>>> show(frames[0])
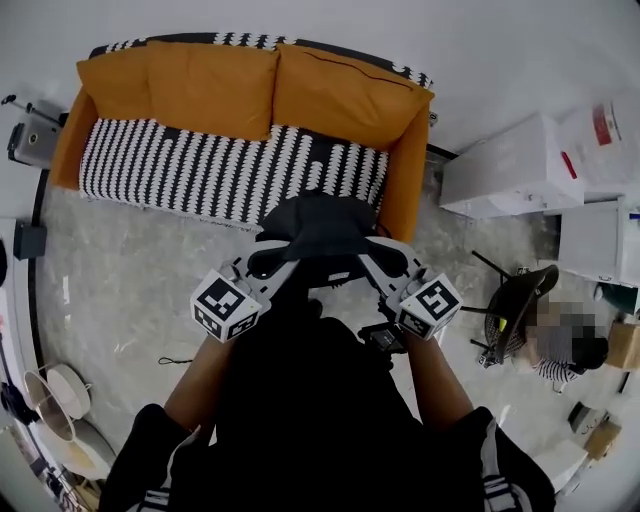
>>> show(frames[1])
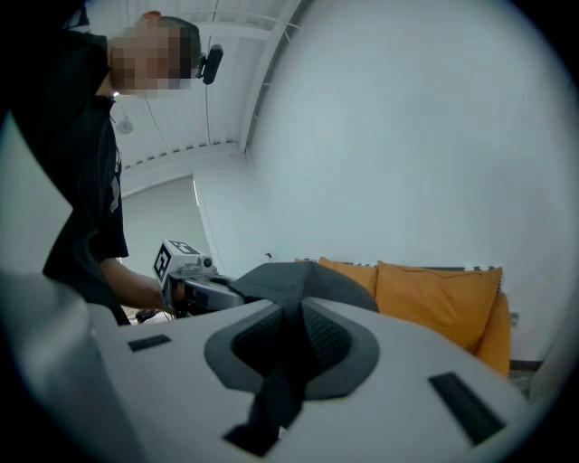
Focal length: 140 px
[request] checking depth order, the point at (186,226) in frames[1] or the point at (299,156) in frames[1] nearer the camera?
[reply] The point at (299,156) in frames[1]
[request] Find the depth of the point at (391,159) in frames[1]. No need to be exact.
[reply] Around 53 centimetres
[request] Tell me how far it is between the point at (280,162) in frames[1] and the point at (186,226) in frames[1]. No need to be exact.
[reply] Around 177 centimetres
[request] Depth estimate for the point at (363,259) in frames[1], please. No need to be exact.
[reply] Around 84 centimetres
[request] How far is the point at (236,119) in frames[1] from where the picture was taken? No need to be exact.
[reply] Around 165 centimetres
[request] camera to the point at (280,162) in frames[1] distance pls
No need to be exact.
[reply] Around 141 centimetres
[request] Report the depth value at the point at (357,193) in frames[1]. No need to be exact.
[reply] Around 76 centimetres
